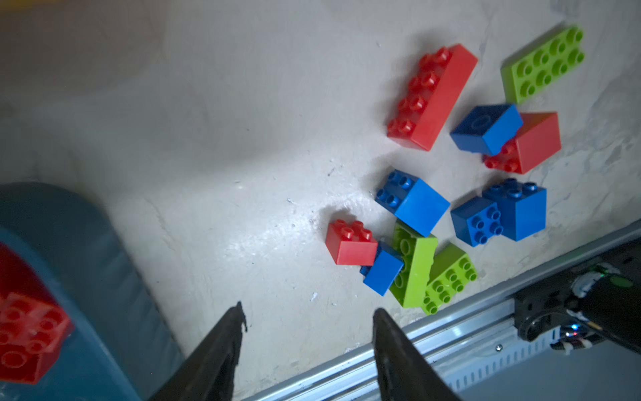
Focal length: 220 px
Question: how much sideways and how much vertical for the gripper to target the metal rail at pixel [451, 333]
Answer in cm.
Answer: About 16.6cm right and 16.7cm down.

Question: How far forward must the end effector still travel before its fingertips draw level with the metal rail at pixel [451, 333] in cm?
Answer: 10.4cm forward.

